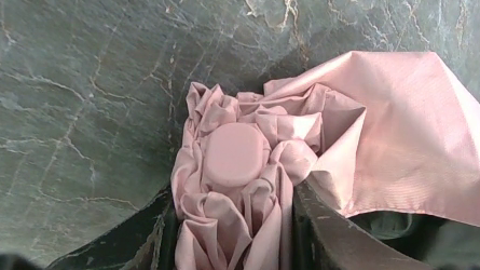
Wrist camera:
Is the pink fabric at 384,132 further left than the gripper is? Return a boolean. False
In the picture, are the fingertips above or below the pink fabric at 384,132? Below
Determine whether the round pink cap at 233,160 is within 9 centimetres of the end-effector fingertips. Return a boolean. True
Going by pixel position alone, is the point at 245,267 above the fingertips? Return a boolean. False
